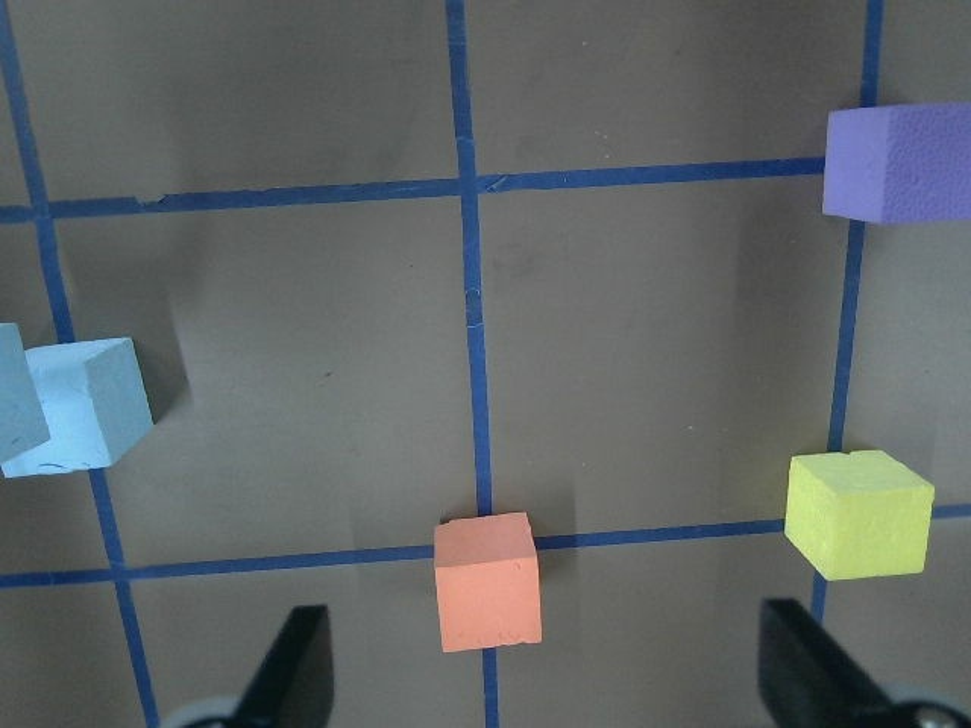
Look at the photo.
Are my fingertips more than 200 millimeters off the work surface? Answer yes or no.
yes

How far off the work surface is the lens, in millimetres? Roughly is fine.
It's 426 millimeters up.

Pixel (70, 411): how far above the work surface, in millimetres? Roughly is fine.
It's 60 millimeters up.

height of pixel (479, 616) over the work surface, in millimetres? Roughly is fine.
It's 60 millimeters up.

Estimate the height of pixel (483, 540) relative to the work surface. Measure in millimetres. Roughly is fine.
It's 32 millimeters up.

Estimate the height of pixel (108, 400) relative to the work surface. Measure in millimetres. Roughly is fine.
Its height is 45 millimeters.

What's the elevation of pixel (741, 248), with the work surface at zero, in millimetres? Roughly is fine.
Its height is 0 millimeters.

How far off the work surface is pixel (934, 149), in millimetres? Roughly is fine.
It's 62 millimeters up.

